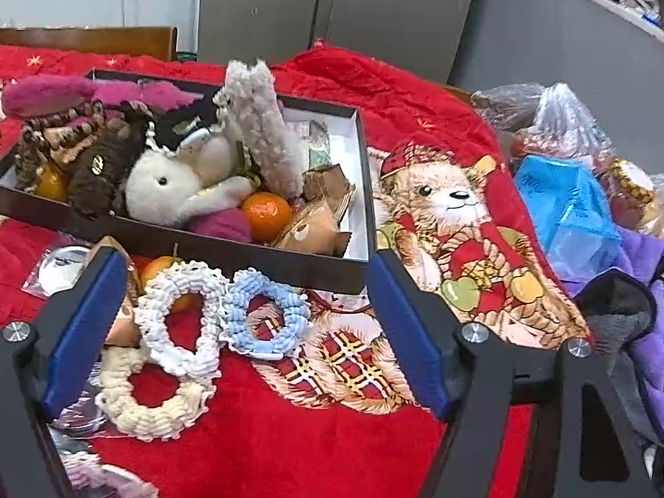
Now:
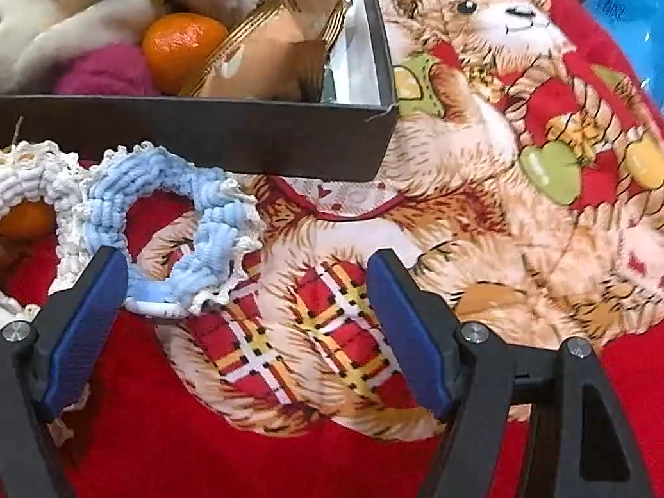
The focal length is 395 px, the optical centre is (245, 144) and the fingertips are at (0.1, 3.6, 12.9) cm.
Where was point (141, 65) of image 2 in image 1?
[247, 223]
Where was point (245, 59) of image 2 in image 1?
[309, 233]
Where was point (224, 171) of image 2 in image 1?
[288, 285]
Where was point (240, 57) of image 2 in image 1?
[307, 231]
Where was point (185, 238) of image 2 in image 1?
[267, 317]
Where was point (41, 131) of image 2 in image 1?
[190, 253]
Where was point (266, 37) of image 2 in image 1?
[321, 222]
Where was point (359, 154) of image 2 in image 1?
[353, 281]
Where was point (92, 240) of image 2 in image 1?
[234, 315]
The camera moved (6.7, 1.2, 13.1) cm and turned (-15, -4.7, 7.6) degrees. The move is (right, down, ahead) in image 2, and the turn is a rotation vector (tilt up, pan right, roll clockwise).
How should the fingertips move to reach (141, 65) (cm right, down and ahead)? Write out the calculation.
In image 1: (247, 223)
Lens distortion: small
With the camera's turn undone = (247, 223) rotated by (15, 4.7, -7.6) degrees = (283, 116)
Disparity in x = 283 - 141 = 142 px
Pixels from centre = 283 - 245 = 38 px
Depth = (focal length * move right - pixels from centre * move ahead) / disparity = (395 * 6.7 - 38 * 13.1) / 142 = (2646.5 - 497.8) / 142 = 2148.7 / 142 = 15.1 cm
Right of the camera = (x - centre x) * depth / focal length = (141 - 245) * 15.1 / 395 = -4.0 cm
Down from the camera = (y - centre y) * depth / focal length = (65 - 144) * 15.1 / 395 = -3.0 cm
From the fingertips = (right, down, depth) - fingertips = (-4.0, -3.0, 15.1) - (0.1, 3.6, 12.9) = (-4.1, -6.6, 2.2) cm
Is that point where the fingertips would close? no
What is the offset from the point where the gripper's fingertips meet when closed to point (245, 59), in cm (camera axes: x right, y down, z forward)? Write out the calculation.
In image 1: (309, 233)
Lens distortion: small
With the camera's turn undone = (309, 233) rotated by (15, 4.7, -7.6) degrees = (346, 118)
Disparity in x = 346 - 245 = 101 px
Pixels from centre = 346 - 245 = 101 px
Depth = (focal length * move right - pixels from centre * move ahead) / disparity = (395 * 6.7 - 101 * 13.1) / 101 = (2646.5 - 1323.1) / 101 = 1323.4 / 101 = 13.1 cm
Right of the camera = (x - centre x) * depth / focal length = (245 - 245) * 13.1 / 395 = 0.0 cm
Down from the camera = (y - centre y) * depth / focal length = (59 - 144) * 13.1 / 395 = -2.8 cm
From the fingertips = (right, down, depth) - fingertips = (0.0, -2.8, 13.1) - (0.1, 3.6, 12.9) = (-0.1, -6.4, 0.2) cm
Is that point where the fingertips would close? no
